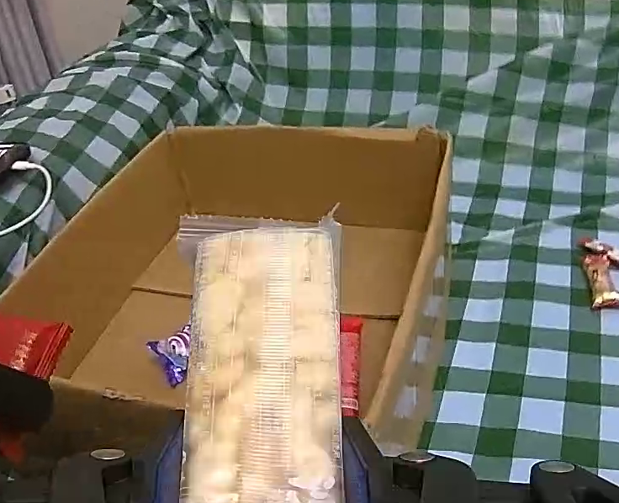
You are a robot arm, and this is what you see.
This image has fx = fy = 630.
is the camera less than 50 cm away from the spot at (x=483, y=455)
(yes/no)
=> Yes.
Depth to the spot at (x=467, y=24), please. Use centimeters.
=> About 72.2 cm.
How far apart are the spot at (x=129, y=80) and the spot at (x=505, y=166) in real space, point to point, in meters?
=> About 0.439 m.
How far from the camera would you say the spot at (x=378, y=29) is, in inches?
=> About 30.1 in.
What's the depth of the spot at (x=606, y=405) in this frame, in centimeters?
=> About 40.9 cm.
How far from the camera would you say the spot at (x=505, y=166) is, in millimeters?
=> About 677 mm.
